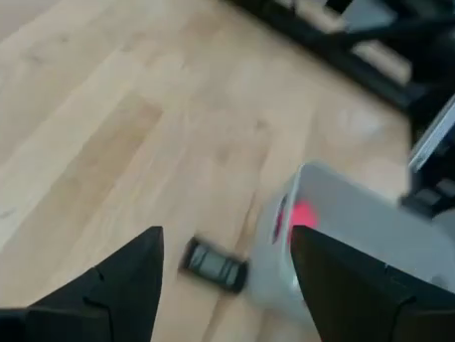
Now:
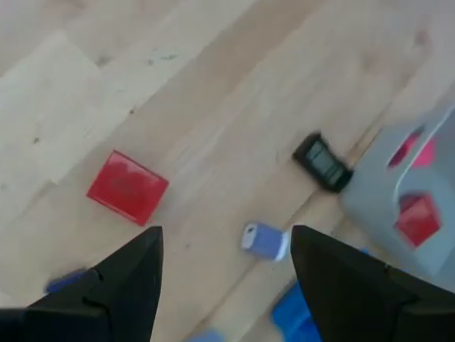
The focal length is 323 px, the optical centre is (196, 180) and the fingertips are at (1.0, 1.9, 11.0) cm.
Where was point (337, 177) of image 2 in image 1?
[234, 274]
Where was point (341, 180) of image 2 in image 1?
[239, 275]
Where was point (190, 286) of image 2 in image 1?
out of view
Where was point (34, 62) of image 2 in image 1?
out of view
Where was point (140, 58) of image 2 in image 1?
out of view
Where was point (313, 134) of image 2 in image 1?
[191, 240]
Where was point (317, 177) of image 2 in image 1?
[214, 281]
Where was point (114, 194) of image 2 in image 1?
out of view
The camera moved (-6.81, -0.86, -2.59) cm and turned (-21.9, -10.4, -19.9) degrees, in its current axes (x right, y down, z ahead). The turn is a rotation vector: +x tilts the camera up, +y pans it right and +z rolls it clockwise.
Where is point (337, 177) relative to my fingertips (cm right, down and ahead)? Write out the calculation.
Match in image 1: (234, 274)
Lens distortion: small
Corrected for the turn = (234, 274) rotated by (21.9, 10.4, 19.9) degrees = (279, 168)
Disparity in x = 279 - 337 = -58 px
Pixels from centre = 279 - 196 = 83 px
Depth = (focal length * move right - pixels from centre * move ahead) / disparity = (323 * (-6.81) - 83 * (-2.59)) / (-58) = (-2199.63 - (-214.97)) / (-58) = -1984.66 / (-58) = 34.2 cm
Right of the camera = (x - centre x) * depth / focal length = (337 - 196) * 34.2 / 323 = 14.9 cm
Down from the camera = (y - centre y) * depth / focal length = (177 - 180) * 34.2 / 323 = -0.3 cm
From the fingertips = (right, down, depth) - fingertips = (14.9, -0.3, 34.2) - (1.0, 1.9, 11.0) = (13.9, -2.2, 23.2) cm
Is that point where the fingertips would close? no
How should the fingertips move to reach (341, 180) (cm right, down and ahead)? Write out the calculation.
Match in image 1: (239, 275)
Lens distortion: small
Corrected for the turn = (239, 275) rotated by (21.9, 10.4, 19.9) degrees = (283, 171)
Disparity in x = 283 - 341 = -58 px
Pixels from centre = 283 - 196 = 87 px
Depth = (focal length * move right - pixels from centre * move ahead) / disparity = (323 * (-6.81) - 87 * (-2.59)) / (-58) = (-2199.63 - (-225.33)) / (-58) = -1974.3 / (-58) = 34.0 cm
Right of the camera = (x - centre x) * depth / focal length = (341 - 196) * 34.0 / 323 = 15.3 cm
Down from the camera = (y - centre y) * depth / focal length = (180 - 180) * 34.0 / 323 = 0.0 cm
From the fingertips = (right, down, depth) - fingertips = (15.3, 0.0, 34.0) - (1.0, 1.9, 11.0) = (14.3, -1.9, 23.0) cm
Is that point where the fingertips would close? no
